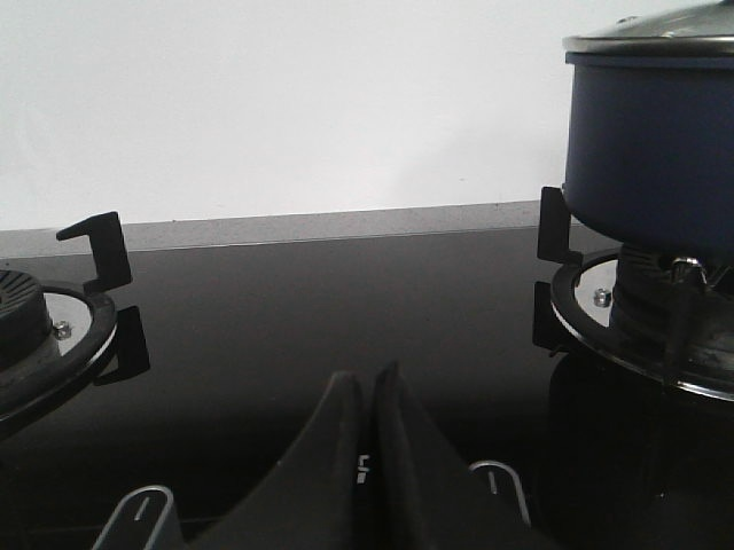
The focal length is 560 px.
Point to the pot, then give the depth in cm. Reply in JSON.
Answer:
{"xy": [655, 136], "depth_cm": 24.2}

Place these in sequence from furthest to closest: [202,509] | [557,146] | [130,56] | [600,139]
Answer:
1. [557,146]
2. [130,56]
3. [600,139]
4. [202,509]

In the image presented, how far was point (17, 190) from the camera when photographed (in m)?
0.548

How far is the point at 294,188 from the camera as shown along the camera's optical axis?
0.552 metres

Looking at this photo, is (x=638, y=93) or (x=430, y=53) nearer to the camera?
(x=638, y=93)

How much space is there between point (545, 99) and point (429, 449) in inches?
19.69

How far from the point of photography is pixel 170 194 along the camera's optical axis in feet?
1.808

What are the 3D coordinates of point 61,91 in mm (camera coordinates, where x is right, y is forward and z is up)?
(-275, 513, 145)

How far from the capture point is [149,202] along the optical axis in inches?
21.79

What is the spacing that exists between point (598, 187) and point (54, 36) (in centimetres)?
46.8

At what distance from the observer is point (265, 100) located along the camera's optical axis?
0.521m

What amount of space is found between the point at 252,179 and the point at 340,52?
0.144 metres

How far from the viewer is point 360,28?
502 mm

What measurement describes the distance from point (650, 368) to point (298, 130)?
37.1 cm

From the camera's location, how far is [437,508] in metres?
0.071

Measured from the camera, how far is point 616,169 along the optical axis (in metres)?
0.263

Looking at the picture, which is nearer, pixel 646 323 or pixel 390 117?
pixel 646 323

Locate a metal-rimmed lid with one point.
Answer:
[660,34]

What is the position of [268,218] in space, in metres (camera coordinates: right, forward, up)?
(-0.096, 0.552, 0.033)
